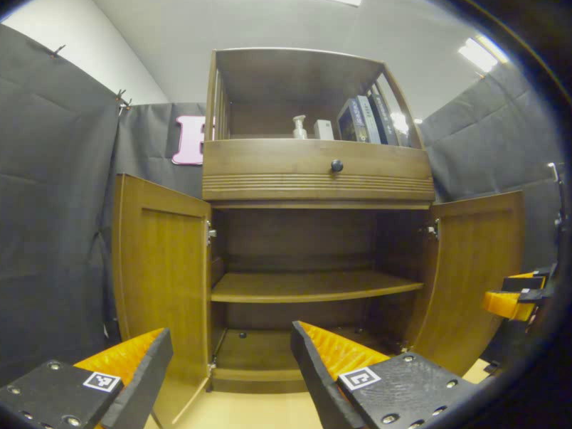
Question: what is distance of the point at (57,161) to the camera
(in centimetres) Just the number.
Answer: 52.4

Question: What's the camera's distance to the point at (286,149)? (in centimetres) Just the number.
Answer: 49.4

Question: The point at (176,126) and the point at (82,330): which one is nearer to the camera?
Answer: point at (82,330)

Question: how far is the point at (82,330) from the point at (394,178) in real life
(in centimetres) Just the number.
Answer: 123.2

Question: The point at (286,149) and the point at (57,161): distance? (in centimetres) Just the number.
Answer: 87.4

